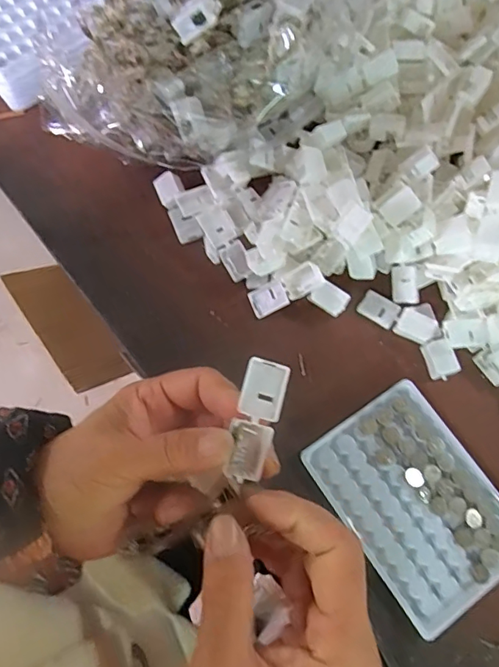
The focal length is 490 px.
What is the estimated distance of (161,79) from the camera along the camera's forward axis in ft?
1.039

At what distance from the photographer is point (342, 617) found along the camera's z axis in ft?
0.607

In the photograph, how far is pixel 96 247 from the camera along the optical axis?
0.373 meters

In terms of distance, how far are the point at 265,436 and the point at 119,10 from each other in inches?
10.28

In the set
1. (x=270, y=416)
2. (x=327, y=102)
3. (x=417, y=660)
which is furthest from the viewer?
(x=327, y=102)

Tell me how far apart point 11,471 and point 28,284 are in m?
0.744

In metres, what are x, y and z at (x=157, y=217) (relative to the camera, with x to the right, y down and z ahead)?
(-0.071, -0.090, 0.380)

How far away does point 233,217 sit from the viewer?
0.376 m

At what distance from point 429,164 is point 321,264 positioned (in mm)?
102

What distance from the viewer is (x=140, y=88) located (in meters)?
0.322

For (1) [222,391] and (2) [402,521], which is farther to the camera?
(2) [402,521]

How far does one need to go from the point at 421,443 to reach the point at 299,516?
0.155 metres

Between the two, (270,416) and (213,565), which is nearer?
(213,565)

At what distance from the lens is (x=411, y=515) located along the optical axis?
1.037 ft

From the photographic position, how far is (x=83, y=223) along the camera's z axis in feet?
1.236

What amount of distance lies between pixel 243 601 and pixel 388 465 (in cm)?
16.2

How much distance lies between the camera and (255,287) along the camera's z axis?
36.1 centimetres

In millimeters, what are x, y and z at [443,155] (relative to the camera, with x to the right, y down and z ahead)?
(148, -136, 369)

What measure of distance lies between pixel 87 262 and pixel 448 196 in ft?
0.873

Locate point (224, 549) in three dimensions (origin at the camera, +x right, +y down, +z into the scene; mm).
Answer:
(-10, 90, 205)

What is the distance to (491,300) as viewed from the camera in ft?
1.096

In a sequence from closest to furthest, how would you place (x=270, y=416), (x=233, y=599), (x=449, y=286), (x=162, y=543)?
(x=233, y=599) → (x=270, y=416) → (x=162, y=543) → (x=449, y=286)

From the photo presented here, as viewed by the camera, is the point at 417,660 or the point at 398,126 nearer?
the point at 417,660
